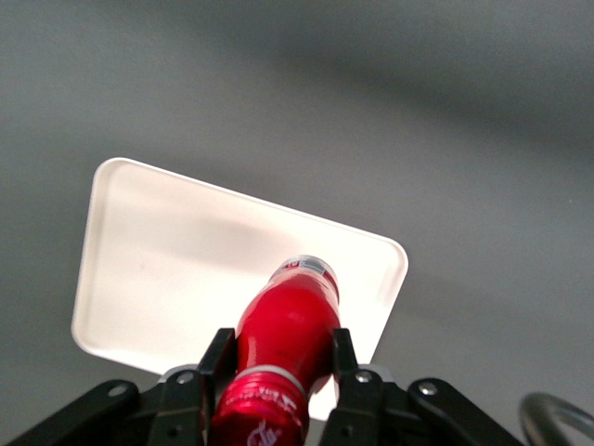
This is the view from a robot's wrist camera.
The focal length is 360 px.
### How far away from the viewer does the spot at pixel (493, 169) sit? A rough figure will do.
Approximately 398 mm.

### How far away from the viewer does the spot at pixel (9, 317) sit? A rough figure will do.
Approximately 457 mm.

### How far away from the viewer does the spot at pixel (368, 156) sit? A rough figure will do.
Approximately 398 mm.

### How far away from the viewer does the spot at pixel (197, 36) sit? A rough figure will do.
Approximately 373 mm.

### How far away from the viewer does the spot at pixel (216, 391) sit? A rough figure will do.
Approximately 123 mm.

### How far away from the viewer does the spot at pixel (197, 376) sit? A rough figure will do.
Approximately 111 mm.

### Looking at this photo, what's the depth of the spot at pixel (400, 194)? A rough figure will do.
Approximately 407 mm.

